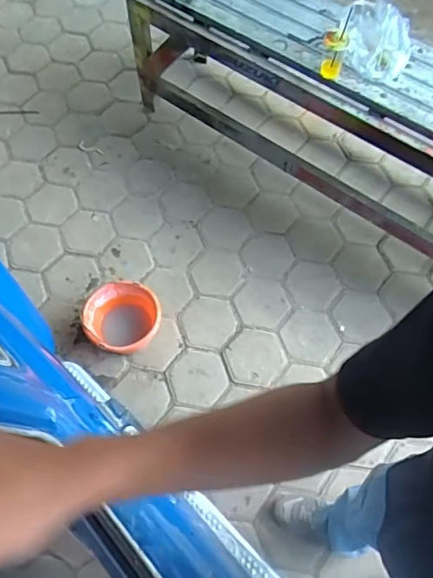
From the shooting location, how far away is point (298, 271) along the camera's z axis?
5.712ft

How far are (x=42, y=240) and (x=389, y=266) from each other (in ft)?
4.151

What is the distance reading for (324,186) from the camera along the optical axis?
1.775 meters

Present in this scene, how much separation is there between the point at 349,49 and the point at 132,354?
110.2cm

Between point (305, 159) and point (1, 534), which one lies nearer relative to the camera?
point (1, 534)

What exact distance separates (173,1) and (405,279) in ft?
4.020

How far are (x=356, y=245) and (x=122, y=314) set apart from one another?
2.886 feet

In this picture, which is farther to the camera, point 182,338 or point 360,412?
point 182,338

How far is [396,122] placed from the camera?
136.2 cm

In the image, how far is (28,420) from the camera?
1.757ft

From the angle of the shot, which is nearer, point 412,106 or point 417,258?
point 412,106

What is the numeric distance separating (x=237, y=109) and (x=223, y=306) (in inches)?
36.13

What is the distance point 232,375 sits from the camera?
1.592 meters

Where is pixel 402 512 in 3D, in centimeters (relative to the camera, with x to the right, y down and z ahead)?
(21.8, 26.3, 57.0)

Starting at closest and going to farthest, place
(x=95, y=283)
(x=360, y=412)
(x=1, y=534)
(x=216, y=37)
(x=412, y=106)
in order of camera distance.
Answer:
(x=1, y=534) < (x=360, y=412) < (x=412, y=106) < (x=216, y=37) < (x=95, y=283)

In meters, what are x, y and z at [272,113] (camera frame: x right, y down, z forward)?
(0.234, -0.726, 2.043)

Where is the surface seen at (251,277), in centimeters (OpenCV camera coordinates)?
(12.7, -4.2, 175.2)

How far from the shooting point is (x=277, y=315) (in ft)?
5.559

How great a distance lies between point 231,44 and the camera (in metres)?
1.553

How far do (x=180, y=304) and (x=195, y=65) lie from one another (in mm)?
1091

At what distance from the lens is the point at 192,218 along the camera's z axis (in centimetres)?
189.6

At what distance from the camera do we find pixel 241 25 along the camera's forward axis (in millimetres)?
1573

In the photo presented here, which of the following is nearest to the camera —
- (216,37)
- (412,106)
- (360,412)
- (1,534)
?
(1,534)
